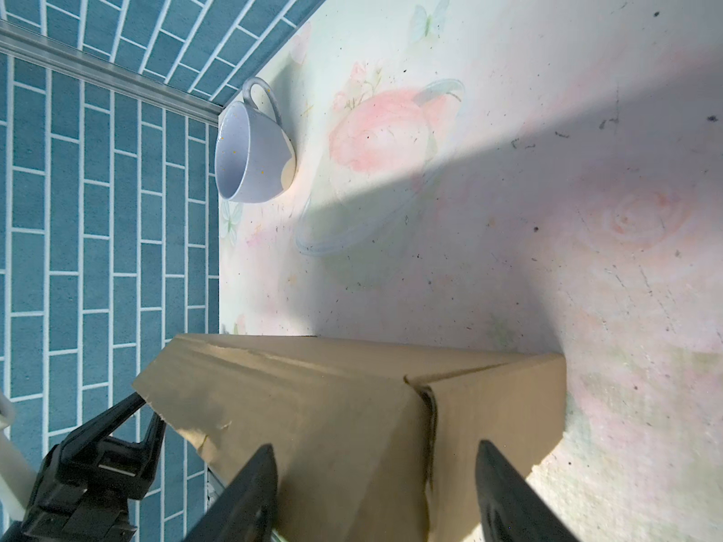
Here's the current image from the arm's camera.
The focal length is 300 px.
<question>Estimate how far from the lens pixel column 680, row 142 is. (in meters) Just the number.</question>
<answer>0.167</answer>
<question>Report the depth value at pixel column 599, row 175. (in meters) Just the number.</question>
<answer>0.193</answer>
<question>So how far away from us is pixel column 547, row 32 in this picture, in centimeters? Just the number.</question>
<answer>21.9</answer>
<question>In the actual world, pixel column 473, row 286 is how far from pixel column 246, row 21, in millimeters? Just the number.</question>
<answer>514</answer>
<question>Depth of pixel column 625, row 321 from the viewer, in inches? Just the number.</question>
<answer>7.1</answer>
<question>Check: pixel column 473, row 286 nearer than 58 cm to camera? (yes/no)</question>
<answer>yes</answer>
